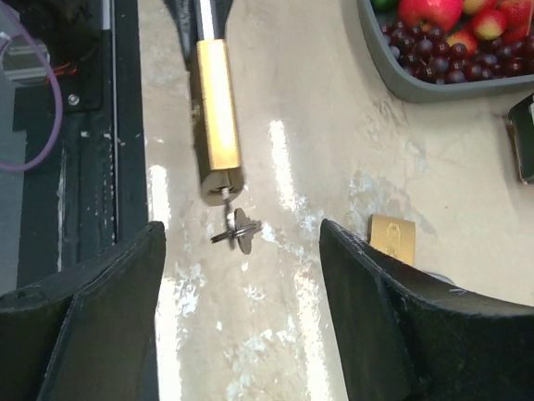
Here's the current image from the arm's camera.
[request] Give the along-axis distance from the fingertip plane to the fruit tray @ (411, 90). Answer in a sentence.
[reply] The along-axis distance from the fingertips to the fruit tray @ (411, 90) works out to 28.6 cm.
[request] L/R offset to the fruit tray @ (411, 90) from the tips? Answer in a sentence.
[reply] The lateral move that lines the hand up with the fruit tray @ (411, 90) is 20.2 cm to the right.
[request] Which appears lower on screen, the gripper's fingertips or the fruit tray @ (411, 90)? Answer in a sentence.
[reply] The gripper's fingertips are lower in the shot.
